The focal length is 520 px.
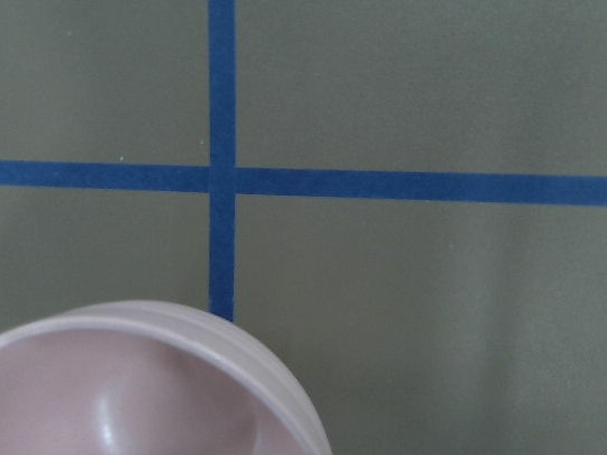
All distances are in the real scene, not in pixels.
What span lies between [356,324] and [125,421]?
9.1 centimetres

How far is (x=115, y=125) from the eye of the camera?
193 mm

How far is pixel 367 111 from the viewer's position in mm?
183

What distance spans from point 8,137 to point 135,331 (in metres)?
0.103

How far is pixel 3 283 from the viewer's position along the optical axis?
0.208 meters

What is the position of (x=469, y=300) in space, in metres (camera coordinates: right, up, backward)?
(0.059, -0.026, -0.187)

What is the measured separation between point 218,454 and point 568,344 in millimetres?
131

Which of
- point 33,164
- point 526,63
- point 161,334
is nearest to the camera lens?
point 161,334

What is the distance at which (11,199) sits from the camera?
202mm

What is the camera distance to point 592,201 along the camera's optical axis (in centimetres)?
17.8

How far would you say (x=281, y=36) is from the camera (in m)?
0.183

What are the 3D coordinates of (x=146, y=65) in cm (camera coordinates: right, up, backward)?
(-5.8, 6.0, -18.9)

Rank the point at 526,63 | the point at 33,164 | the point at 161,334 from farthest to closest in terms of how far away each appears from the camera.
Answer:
the point at 33,164, the point at 526,63, the point at 161,334

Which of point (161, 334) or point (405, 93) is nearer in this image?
point (161, 334)

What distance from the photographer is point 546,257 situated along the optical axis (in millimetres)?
182

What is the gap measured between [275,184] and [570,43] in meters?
0.110

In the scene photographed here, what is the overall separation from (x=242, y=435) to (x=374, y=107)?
0.128 metres

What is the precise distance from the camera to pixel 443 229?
18.5 centimetres

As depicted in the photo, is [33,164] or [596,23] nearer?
[596,23]

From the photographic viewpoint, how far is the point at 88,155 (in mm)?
196

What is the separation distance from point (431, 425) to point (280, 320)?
6.7 cm

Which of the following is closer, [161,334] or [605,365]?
[161,334]

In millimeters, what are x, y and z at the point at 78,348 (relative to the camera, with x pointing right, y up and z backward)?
(-76, -41, -173)
